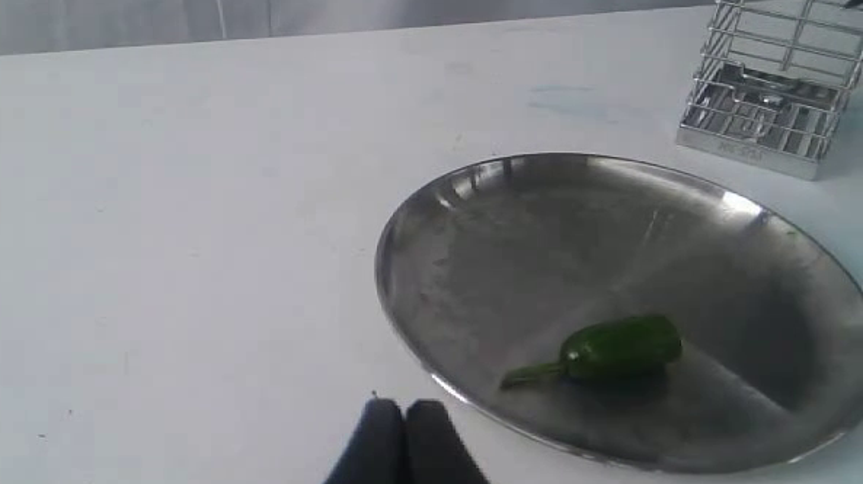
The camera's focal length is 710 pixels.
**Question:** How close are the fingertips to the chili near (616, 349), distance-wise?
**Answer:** Roughly 23.0 centimeters.

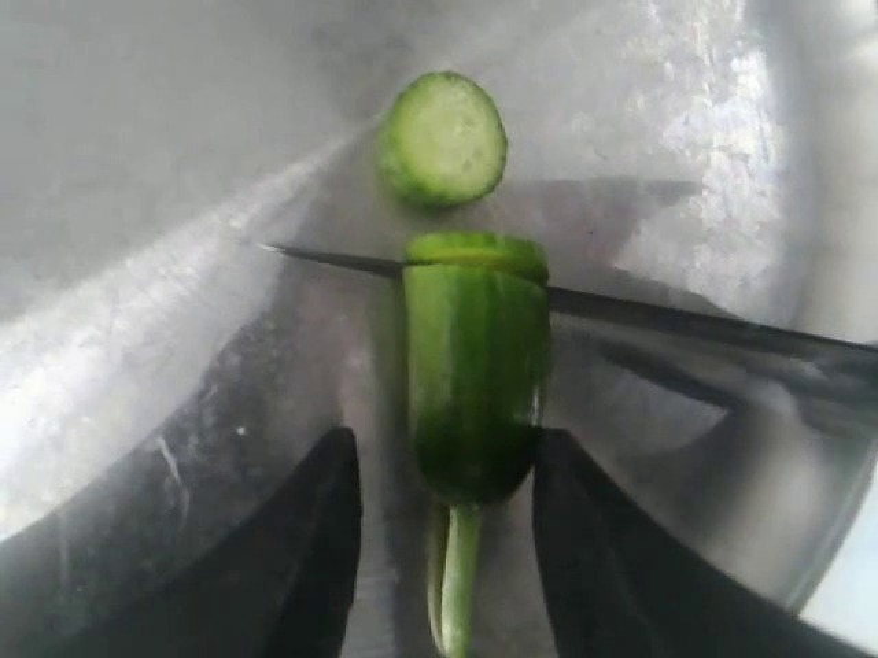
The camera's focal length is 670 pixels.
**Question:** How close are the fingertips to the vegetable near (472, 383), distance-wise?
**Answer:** Roughly 2.2 centimeters.

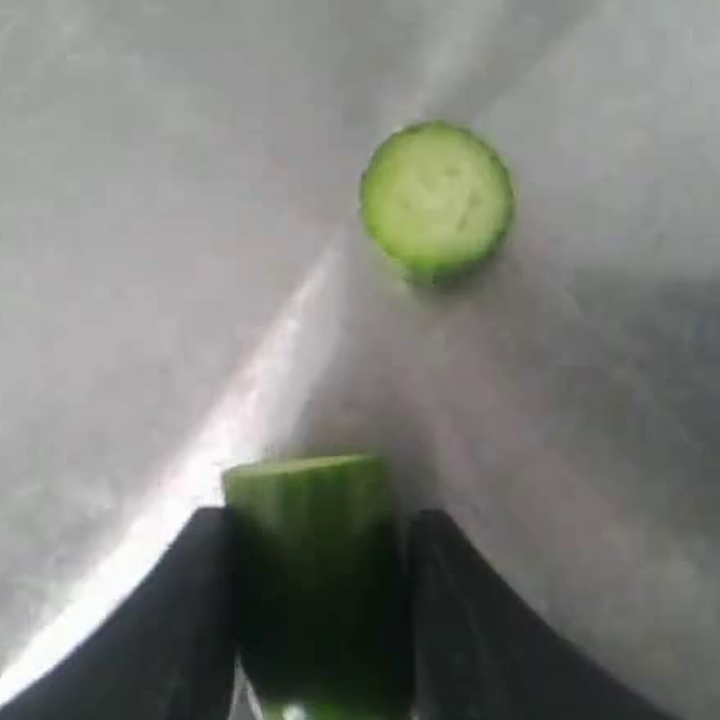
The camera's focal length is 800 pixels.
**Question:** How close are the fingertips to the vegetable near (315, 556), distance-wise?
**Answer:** Roughly 1.2 centimeters.

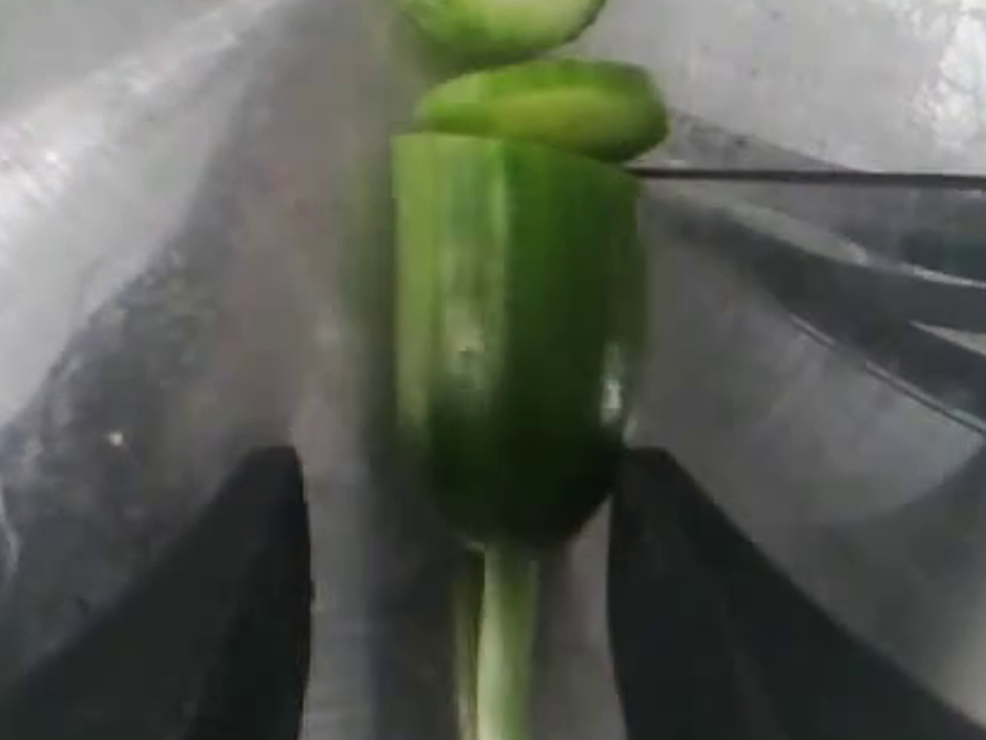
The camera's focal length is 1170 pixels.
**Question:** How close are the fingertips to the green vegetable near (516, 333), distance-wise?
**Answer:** Roughly 2.5 centimeters.

